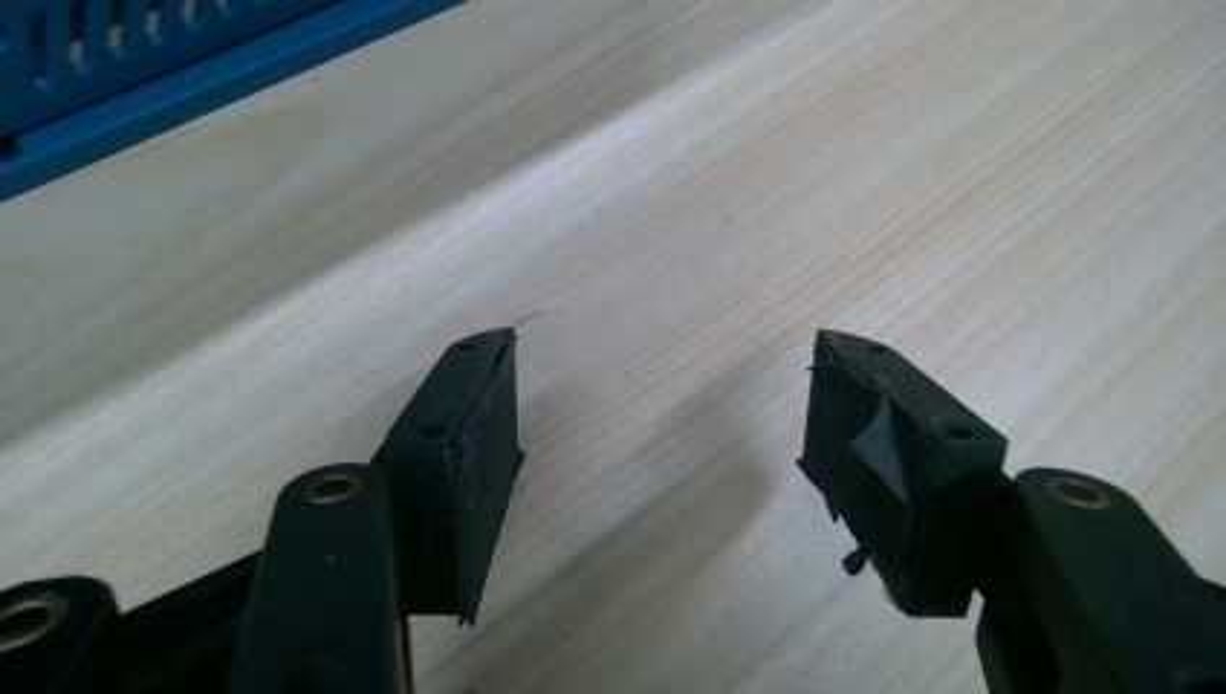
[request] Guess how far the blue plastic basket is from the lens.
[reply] 109 millimetres
